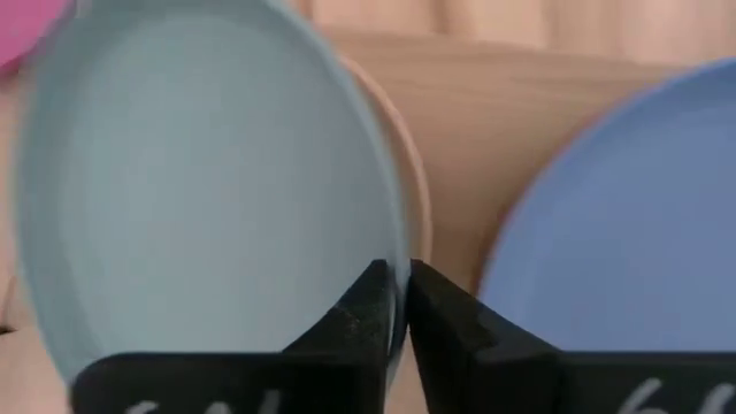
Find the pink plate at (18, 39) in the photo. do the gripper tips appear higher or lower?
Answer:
lower
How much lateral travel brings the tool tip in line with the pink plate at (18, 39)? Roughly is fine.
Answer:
0.28 metres left
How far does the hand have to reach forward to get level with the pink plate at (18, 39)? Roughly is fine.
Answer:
about 0.22 metres
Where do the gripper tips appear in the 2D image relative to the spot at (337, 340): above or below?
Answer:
above
